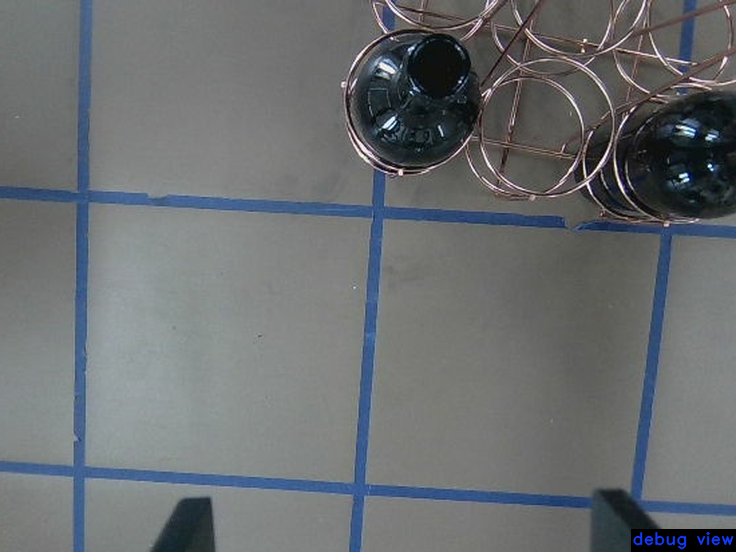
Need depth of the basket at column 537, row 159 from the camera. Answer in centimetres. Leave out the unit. 50.3
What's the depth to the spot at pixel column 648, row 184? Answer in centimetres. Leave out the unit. 36.4
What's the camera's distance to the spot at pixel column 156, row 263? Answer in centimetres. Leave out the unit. 51.3
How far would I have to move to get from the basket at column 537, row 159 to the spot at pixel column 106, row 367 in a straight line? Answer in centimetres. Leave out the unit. 40.0
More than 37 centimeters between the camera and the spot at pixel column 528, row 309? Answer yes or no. Yes
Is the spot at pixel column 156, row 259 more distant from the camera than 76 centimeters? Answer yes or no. No
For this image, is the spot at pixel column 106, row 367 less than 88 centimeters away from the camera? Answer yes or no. Yes
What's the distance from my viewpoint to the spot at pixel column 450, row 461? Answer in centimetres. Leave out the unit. 53.3
